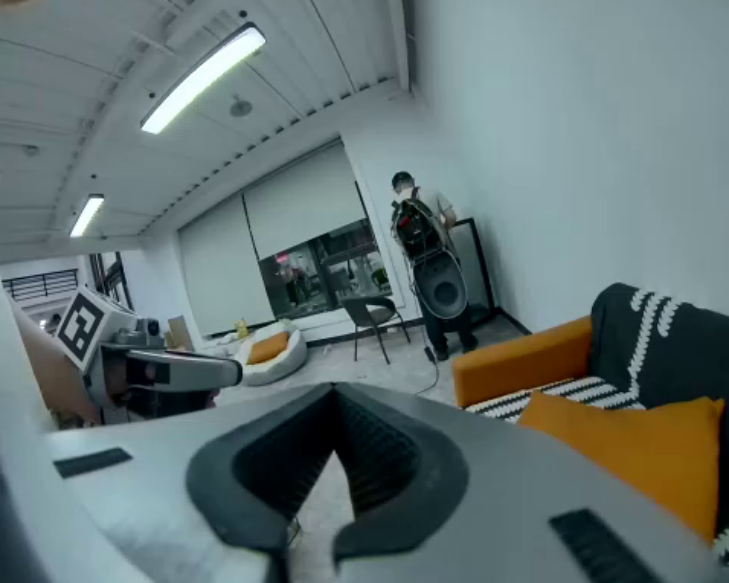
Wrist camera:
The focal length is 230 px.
Question: At what distance from the camera does pixel (531, 258) appear?
Answer: 4.1 feet

Question: does pixel (260, 313) sit further than 24 feet away from the lens
Answer: No

Question: please estimate depth for pixel (299, 379)
Answer: 7.1 feet

Question: Checking: how far is pixel (313, 144) from pixel (260, 313)?
Answer: 7.6 feet

Question: So how far away from us is pixel (266, 177) in this picture?
Answer: 8.6 feet

Question: How much distance separates the camera from pixel (313, 144)?
Answer: 7.6 feet

